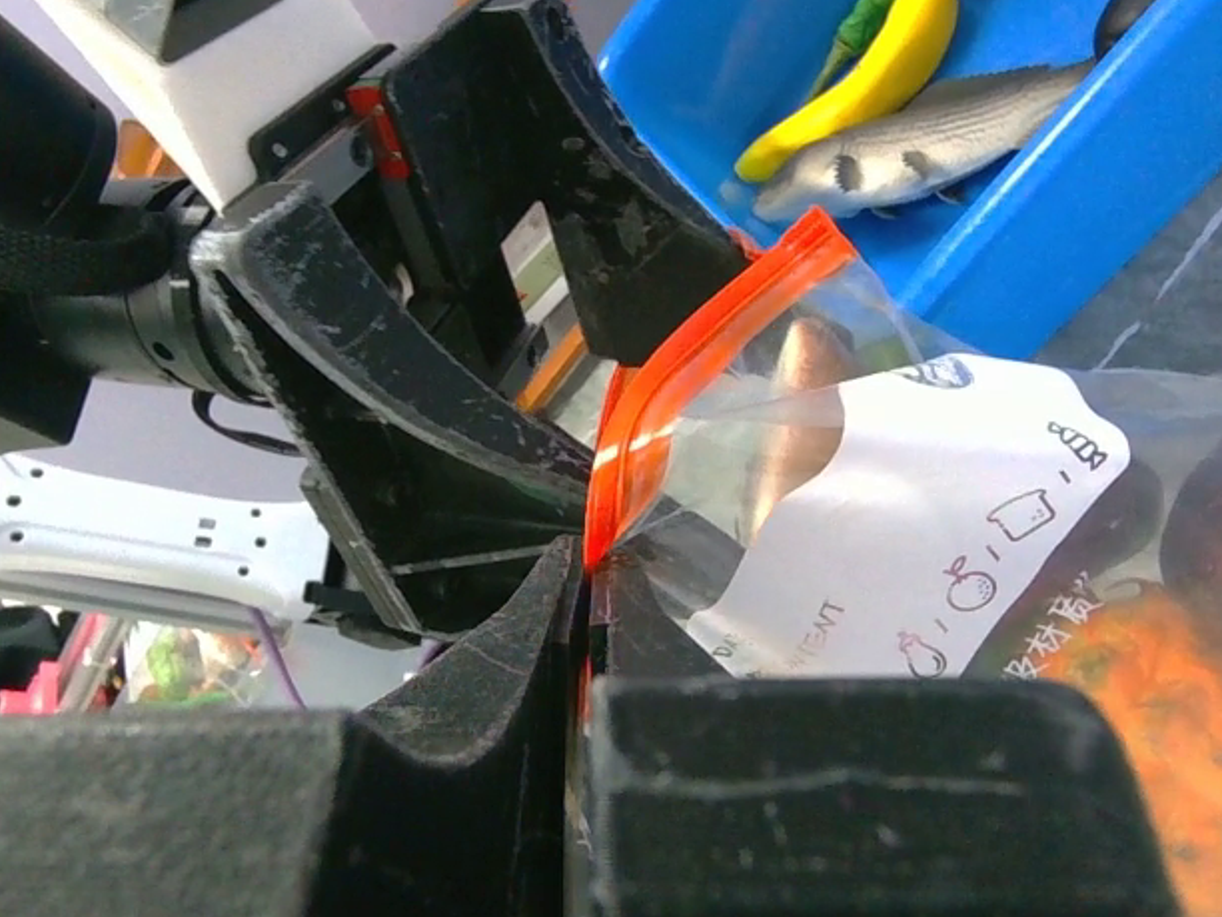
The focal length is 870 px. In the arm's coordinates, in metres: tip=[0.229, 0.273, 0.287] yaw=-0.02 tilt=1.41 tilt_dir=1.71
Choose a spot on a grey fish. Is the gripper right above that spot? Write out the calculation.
Grey fish: at (903, 154)
Going straight down, the gripper lands at: (1127, 745)
Error right in the image ~ -0.020 m
Error up in the image ~ 0.277 m
Image right, in the arm's axes = (cos(yaw), sin(yaw)) = (cos(-0.02), sin(-0.02)) = (1.000, -0.020)
Image up, in the arm's axes = (-sin(yaw), cos(yaw)) = (0.020, 1.000)
Move = error right * image right + error up * image up = -0.020 * (1.000, -0.020) + 0.277 * (0.020, 1.000) = (-0.014, 0.277) m
New position = tip + move = (0.229, 0.273) + (-0.014, 0.277) = (0.215, 0.550) m
Length of the move = sqrt((-0.014)**2 + 0.277**2) = 0.277 m
Lined up (within 0.02 m)? 0.277 >= 0.02, so no
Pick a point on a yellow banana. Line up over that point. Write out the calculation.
Yellow banana: at (897, 64)
Going straight down, the gripper lands at: (1127, 745)
Error right in the image ~ -0.017 m
Error up in the image ~ 0.351 m
Image right, in the arm's axes = (cos(yaw), sin(yaw)) = (cos(-0.02), sin(-0.02)) = (1.000, -0.020)
Image up, in the arm's axes = (-sin(yaw), cos(yaw)) = (0.020, 1.000)
Move = error right * image right + error up * image up = -0.017 * (1.000, -0.020) + 0.351 * (0.020, 1.000) = (-0.010, 0.351) m
New position = tip + move = (0.229, 0.273) + (-0.010, 0.351) = (0.219, 0.624) m
Length of the move = sqrt((-0.010)**2 + 0.351**2) = 0.351 m
Lined up before the move (within 0.02 m)? 0.351 >= 0.02, so no
